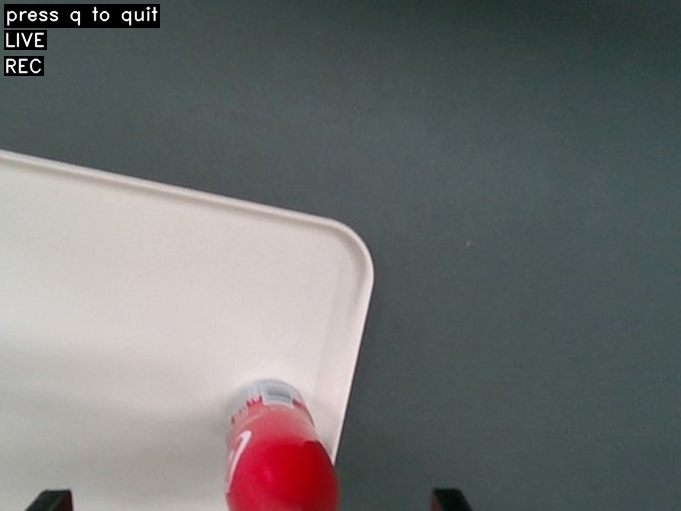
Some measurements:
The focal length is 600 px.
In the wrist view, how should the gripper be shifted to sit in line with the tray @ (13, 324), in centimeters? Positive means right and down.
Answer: (-14.5, -1.1)
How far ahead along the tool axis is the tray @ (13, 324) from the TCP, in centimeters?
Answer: 18.9
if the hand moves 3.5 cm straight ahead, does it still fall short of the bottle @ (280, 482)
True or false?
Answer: True
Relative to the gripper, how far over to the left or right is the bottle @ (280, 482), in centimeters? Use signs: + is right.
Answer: 0.8
